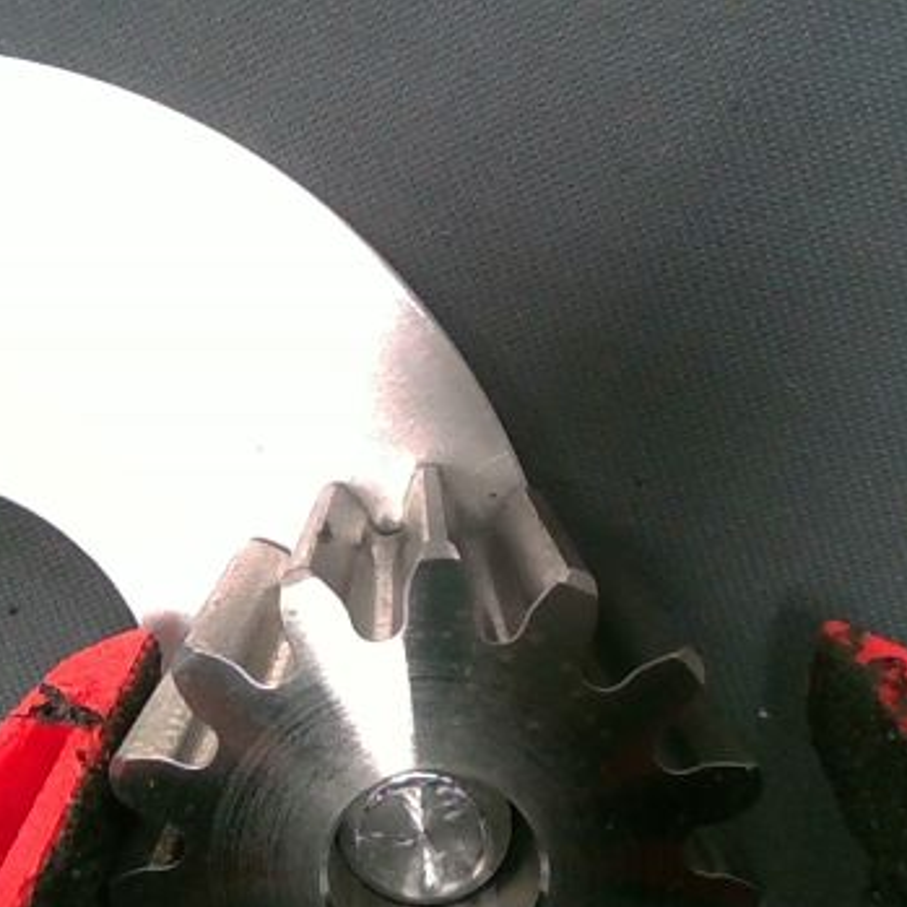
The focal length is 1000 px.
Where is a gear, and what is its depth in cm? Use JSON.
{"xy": [430, 822], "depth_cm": 7.8}
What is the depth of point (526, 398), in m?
0.10
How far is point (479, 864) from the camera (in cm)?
7.8
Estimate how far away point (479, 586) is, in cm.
7.9
